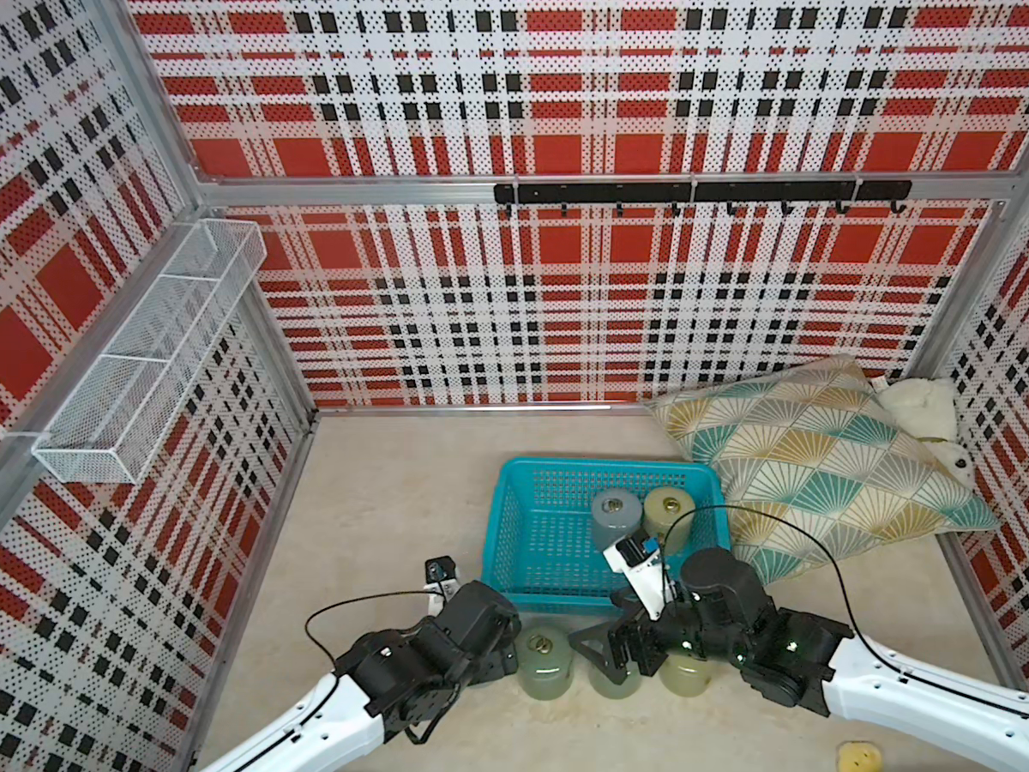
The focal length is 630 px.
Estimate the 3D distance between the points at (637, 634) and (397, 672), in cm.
24.5
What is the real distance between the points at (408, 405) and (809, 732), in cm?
93.3
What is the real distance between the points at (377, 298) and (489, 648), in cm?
71.8
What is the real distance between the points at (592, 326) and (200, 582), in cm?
76.6
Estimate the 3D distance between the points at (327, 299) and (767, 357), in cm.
81.5
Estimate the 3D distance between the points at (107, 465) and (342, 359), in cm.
60.7
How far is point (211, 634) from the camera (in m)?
0.97
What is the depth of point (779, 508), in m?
0.90
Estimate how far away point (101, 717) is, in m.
0.74
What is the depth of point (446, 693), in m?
0.57
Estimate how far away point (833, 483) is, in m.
0.92
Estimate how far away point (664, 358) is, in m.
1.22
